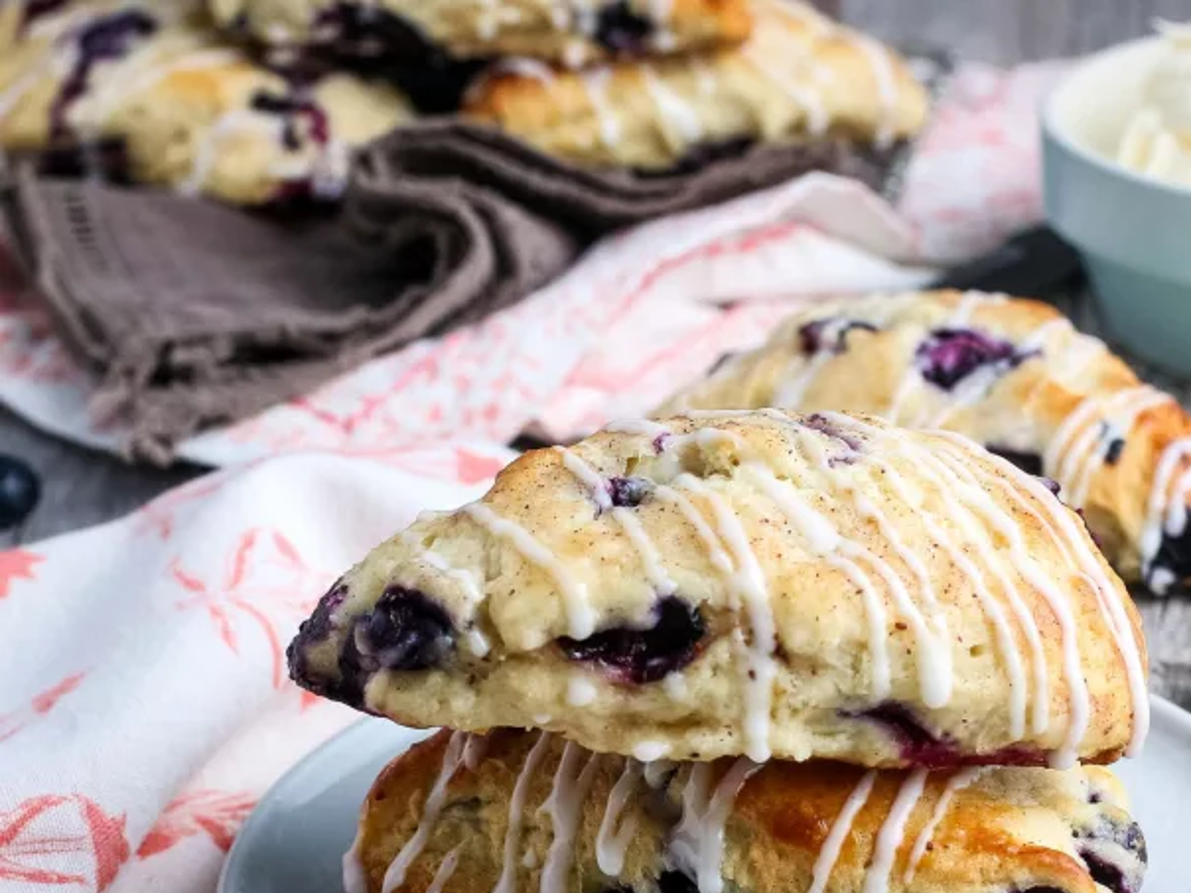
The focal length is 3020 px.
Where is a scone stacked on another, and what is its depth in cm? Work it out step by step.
Pixel: (752, 718)
Edge pixels: (302, 635), (1124, 807)
Size in pixels = sqrt((1124 - 302)^2 + (807 - 635)^2) = 840 px
Actual size: about 10.3 cm
Depth = focal length * actual size / size in pixels = 3020 * 10.3 / 840 = 37.0 cm
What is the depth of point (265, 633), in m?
0.466
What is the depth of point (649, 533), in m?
0.369
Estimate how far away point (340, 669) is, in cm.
37.2
